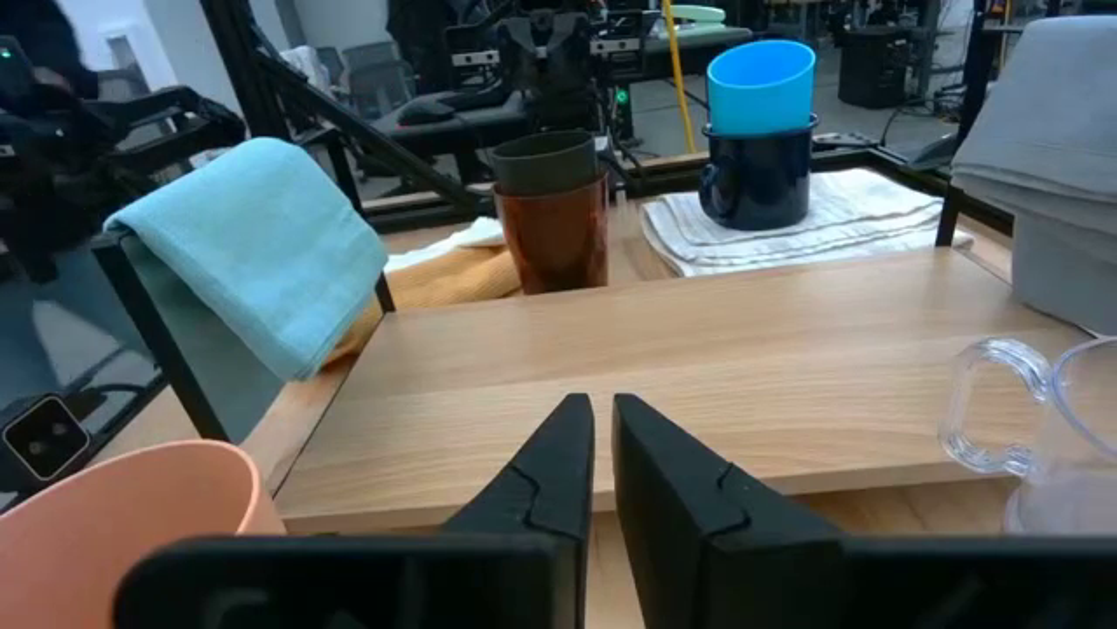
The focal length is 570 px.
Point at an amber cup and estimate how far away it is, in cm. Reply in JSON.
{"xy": [552, 221], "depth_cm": 40.3}
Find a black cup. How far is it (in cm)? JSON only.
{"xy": [754, 191], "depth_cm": 51.1}
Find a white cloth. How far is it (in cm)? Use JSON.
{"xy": [870, 217], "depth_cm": 51.1}
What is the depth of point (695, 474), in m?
0.072
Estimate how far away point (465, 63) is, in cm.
52.5
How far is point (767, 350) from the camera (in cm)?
31.4
